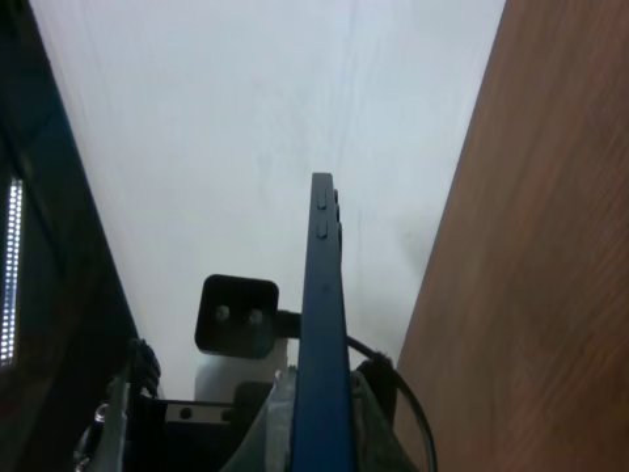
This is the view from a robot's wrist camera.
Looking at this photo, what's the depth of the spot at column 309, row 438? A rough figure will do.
7 centimetres.
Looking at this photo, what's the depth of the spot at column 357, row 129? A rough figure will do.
40 centimetres.
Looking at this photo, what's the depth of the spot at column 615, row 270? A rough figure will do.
24 centimetres.
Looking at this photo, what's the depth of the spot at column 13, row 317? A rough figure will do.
245 centimetres.
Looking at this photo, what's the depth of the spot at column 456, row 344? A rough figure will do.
46 centimetres.
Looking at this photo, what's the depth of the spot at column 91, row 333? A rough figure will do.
122 centimetres.
